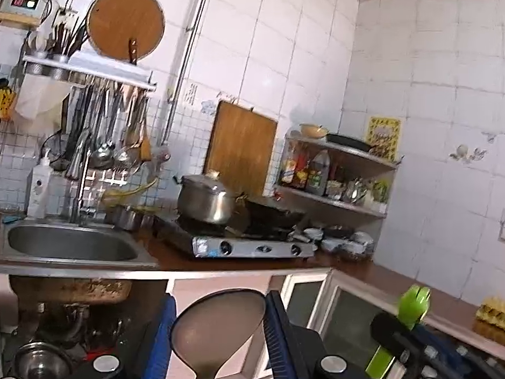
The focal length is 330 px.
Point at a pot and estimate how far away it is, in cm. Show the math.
Location: (205, 199)
Opposite edges: (177, 202), (238, 195)
Size in pixels = sqrt((238 - 177)^2 + (202 - 195)^2) = 61 px
Real size ≈ 25.2 cm
Depth = focal length * real size / size in pixels = 330 * 25.2 / 61 = 136.3 cm
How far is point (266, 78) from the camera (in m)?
1.801
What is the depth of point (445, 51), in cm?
160.3
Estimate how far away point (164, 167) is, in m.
1.562
